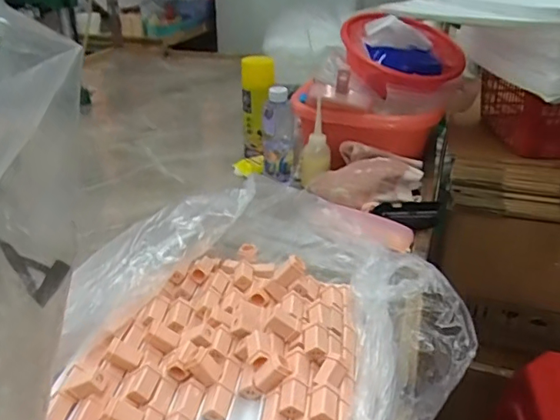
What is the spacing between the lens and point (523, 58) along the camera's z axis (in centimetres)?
68.3

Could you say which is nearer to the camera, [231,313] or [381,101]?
[231,313]

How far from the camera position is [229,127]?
1.48 meters

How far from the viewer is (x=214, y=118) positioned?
1473 mm

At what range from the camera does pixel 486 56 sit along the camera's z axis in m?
0.79

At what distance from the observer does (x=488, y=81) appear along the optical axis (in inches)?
40.14

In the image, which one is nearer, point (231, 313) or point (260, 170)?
point (231, 313)

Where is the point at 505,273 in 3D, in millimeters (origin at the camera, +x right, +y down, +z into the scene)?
(393, 111, 892)

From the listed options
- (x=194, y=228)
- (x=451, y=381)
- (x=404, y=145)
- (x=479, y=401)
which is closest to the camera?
(x=451, y=381)

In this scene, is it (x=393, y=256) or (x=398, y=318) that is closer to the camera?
(x=398, y=318)

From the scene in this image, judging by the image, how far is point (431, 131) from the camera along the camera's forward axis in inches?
34.61

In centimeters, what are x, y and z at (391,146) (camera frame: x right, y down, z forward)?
(20.2, -11.5, 92.5)

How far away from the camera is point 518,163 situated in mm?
844

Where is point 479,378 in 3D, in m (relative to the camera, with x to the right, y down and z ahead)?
(0.388, 0.328, 0.995)

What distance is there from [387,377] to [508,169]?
48.0cm

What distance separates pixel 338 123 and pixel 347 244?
0.27 metres

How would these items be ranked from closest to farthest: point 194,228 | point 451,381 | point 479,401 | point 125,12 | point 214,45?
point 451,381
point 194,228
point 479,401
point 125,12
point 214,45

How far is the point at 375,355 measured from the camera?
0.51m

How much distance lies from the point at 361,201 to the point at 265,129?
24.1 cm

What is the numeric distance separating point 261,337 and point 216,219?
179mm

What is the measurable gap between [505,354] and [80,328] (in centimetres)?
77.1

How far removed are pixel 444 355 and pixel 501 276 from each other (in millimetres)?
410

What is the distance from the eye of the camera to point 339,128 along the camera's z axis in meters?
0.91
